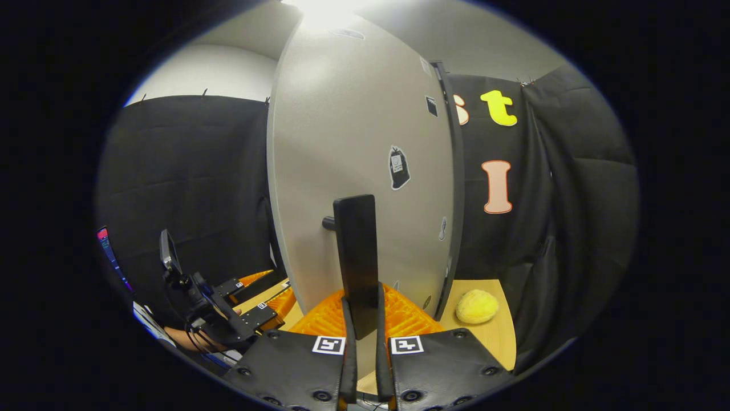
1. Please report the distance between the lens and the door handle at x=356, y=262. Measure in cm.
10.9 centimetres
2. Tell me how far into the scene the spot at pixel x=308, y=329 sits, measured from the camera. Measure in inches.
3.0 inches
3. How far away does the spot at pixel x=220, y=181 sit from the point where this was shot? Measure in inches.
26.9 inches
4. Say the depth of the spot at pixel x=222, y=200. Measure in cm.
69.6 centimetres
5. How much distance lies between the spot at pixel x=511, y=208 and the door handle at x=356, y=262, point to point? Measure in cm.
92.6 centimetres
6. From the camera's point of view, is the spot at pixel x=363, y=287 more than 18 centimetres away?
nope
